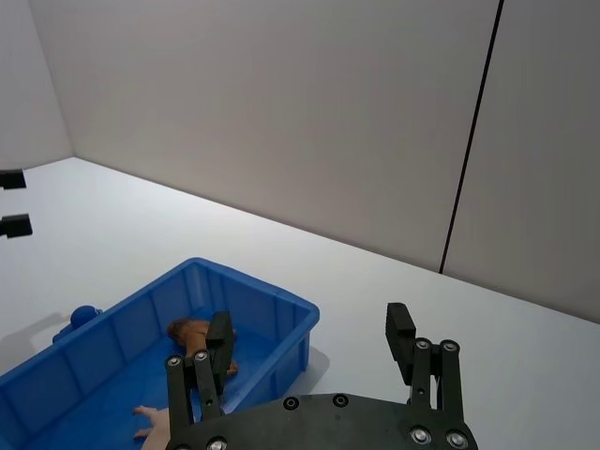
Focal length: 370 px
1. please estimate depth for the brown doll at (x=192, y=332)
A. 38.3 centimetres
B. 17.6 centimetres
A
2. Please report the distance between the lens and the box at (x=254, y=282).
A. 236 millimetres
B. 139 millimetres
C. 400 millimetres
C
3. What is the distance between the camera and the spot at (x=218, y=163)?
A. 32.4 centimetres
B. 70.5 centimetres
B
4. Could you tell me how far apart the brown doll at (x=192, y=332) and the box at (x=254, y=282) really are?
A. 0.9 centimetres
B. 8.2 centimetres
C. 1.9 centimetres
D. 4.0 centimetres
B
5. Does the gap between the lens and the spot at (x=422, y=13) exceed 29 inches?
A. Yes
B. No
B
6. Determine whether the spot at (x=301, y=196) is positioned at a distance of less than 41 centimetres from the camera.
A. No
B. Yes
A
